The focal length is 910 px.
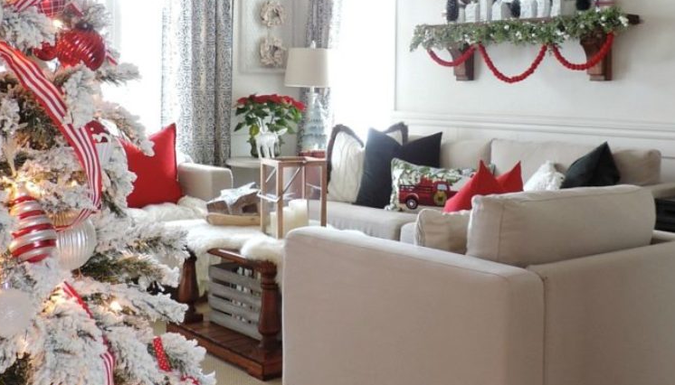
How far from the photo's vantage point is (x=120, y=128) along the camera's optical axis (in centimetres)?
169

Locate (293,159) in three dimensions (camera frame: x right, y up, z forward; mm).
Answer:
(-192, 144, 3966)

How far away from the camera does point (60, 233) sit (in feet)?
5.14

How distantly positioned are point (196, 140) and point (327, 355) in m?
3.64

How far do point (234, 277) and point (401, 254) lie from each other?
1586 millimetres

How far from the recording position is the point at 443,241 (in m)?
2.64

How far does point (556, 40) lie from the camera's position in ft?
16.3

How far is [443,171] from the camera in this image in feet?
16.6

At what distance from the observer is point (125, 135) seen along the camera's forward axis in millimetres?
1699

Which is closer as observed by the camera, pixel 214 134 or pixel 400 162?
pixel 400 162

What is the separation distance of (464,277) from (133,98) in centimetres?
416

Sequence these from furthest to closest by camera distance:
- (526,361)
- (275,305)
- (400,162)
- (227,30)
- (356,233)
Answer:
(227,30)
(400,162)
(275,305)
(356,233)
(526,361)

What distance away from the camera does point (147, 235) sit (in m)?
1.75

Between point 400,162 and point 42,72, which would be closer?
point 42,72

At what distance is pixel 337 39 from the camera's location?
6699mm

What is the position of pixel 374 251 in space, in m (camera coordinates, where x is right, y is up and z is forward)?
(0.10, -0.17, 2.59)

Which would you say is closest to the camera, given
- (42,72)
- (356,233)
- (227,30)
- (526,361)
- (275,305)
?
(42,72)

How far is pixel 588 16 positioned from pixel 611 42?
7.7 inches

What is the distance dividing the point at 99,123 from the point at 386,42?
16.3ft

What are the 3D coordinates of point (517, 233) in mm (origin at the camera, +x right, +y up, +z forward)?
(478, -110, 2414)

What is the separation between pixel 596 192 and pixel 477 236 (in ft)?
1.34

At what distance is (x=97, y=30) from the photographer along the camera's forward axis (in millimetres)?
1686

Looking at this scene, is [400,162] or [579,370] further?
[400,162]
